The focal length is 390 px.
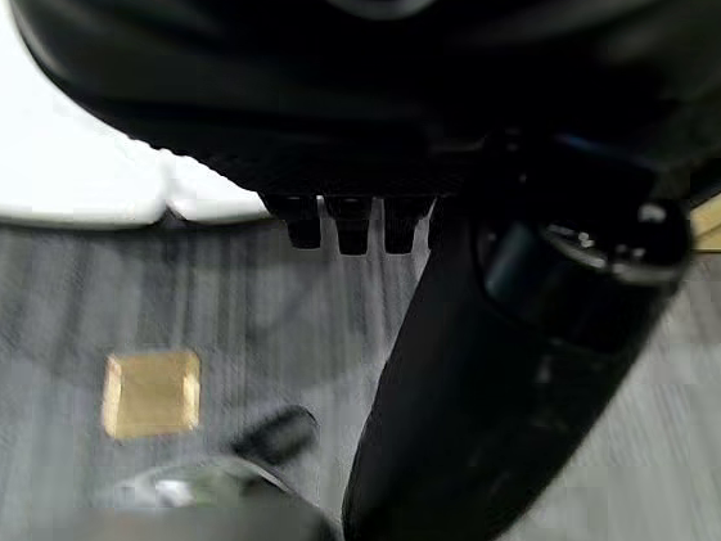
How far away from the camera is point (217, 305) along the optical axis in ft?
2.113

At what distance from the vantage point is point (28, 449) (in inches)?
21.08

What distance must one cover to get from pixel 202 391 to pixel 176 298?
6.12 inches

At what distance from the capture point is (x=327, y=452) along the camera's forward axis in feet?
1.886

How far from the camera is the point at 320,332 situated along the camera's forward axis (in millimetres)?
648

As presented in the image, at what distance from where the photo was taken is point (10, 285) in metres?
0.616

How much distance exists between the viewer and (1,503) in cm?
50.7

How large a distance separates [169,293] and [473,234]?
2.211 feet

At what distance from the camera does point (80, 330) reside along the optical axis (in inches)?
23.78

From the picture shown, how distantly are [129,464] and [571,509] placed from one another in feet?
2.210

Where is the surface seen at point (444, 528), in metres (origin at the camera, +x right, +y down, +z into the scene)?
(0.015, 0.047, 0.068)

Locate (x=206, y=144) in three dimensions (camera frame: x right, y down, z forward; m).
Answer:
(-0.024, -0.019, 0.064)

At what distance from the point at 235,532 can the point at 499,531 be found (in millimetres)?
71

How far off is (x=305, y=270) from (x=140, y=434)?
0.344 metres

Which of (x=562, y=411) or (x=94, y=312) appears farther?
(x=94, y=312)

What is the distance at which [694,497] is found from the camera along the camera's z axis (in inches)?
24.61

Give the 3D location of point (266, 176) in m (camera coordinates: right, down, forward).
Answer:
(-0.017, -0.017, 0.075)

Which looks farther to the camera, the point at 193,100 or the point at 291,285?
the point at 291,285

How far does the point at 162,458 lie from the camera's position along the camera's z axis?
551 mm

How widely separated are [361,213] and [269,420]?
0.522 meters

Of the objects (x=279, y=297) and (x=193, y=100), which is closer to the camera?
(x=193, y=100)
